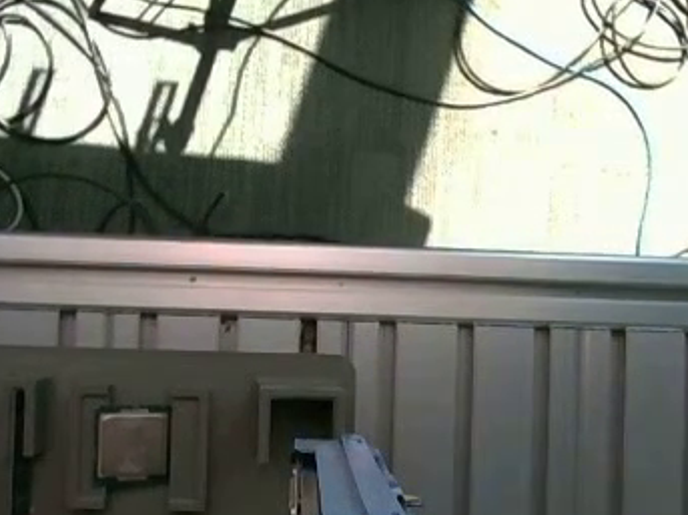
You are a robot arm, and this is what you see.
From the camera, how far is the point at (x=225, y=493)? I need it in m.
0.375 m.
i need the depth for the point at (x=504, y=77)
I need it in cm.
130.9 cm.
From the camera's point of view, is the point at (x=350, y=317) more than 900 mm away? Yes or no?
No.
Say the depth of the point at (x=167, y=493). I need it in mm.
371 mm.
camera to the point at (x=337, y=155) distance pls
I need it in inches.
50.1 in.
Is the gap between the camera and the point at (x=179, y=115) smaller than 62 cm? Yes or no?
No.
